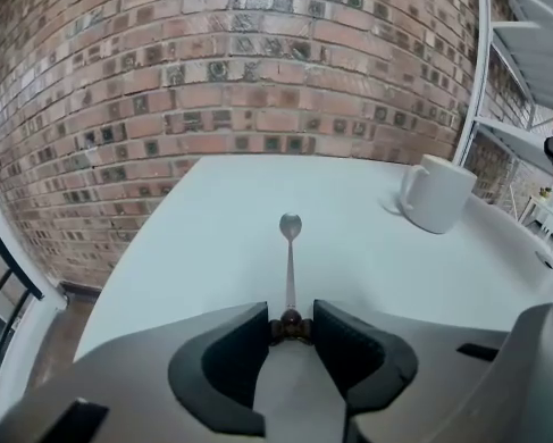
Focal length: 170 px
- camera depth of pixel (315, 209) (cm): 22.7
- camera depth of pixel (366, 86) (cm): 34.7
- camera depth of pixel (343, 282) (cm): 13.8
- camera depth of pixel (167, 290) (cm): 12.9
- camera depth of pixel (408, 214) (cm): 20.3
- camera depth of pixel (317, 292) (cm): 13.1
